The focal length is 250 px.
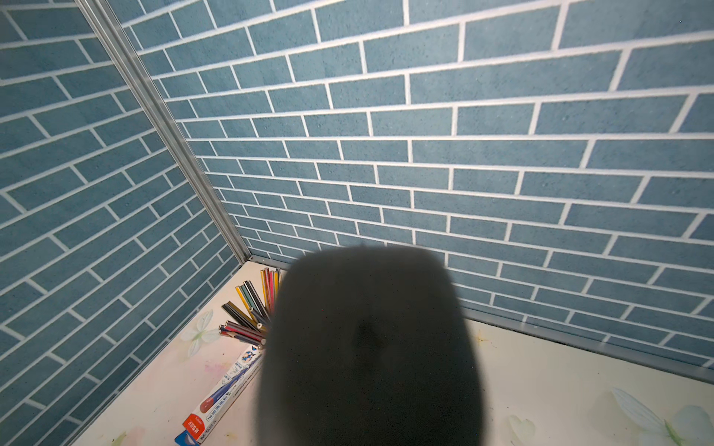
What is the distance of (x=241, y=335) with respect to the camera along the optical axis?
396 mm

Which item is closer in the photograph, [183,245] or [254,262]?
[183,245]

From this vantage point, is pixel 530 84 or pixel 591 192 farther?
pixel 591 192

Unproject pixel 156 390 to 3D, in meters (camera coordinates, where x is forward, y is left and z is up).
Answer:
(0.510, 0.418, -0.302)

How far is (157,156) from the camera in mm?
589

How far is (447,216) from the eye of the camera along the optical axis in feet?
1.43

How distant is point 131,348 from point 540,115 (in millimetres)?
888

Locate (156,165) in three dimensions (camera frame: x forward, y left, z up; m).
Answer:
(0.590, 0.482, 0.146)

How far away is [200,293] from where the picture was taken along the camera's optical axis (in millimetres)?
721

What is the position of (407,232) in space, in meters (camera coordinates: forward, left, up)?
(0.495, -0.092, -0.002)

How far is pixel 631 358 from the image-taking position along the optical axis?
43.0 cm

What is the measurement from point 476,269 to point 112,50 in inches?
32.07

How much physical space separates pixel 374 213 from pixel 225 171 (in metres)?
0.40

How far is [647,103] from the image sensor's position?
10.18 inches

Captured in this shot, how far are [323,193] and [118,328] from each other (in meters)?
0.54

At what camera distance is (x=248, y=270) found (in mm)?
751

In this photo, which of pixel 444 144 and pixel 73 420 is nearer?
pixel 444 144

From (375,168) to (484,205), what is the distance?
18.7 cm

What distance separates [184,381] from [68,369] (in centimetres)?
21.5

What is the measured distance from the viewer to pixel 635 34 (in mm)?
235

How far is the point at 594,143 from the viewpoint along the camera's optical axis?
0.29m

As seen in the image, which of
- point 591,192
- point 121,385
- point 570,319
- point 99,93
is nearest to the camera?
point 591,192

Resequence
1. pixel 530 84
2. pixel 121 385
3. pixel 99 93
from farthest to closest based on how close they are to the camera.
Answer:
pixel 121 385, pixel 99 93, pixel 530 84
